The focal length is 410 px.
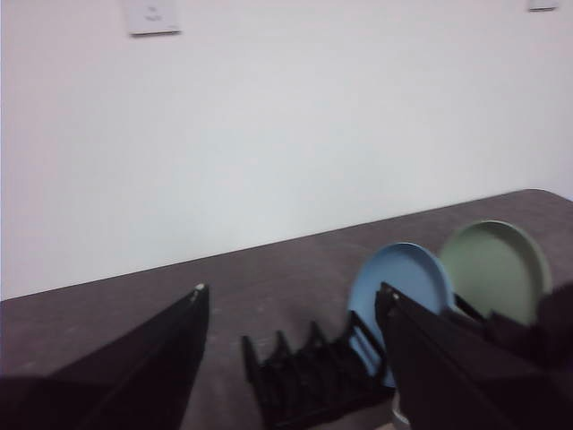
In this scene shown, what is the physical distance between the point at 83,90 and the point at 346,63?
49.2 cm

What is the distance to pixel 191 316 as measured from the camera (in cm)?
11.1

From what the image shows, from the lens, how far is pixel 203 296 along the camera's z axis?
124mm

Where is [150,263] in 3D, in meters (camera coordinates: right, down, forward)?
(-0.309, 0.105, 0.885)

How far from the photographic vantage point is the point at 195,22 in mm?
710

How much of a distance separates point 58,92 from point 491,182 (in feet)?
3.29

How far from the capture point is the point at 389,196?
1002 mm

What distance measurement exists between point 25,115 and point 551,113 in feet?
3.78

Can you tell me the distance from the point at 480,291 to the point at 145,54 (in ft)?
2.23

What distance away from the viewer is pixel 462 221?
99.3cm

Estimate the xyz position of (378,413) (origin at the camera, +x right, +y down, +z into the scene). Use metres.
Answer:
(0.114, 0.265, 0.547)

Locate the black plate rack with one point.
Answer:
(305,377)

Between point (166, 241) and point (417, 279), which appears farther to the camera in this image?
point (166, 241)

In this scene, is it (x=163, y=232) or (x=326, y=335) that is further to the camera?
(x=163, y=232)

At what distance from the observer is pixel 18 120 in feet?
2.27

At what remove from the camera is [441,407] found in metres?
0.09

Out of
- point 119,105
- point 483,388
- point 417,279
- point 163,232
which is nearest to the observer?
point 483,388

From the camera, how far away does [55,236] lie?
0.79m
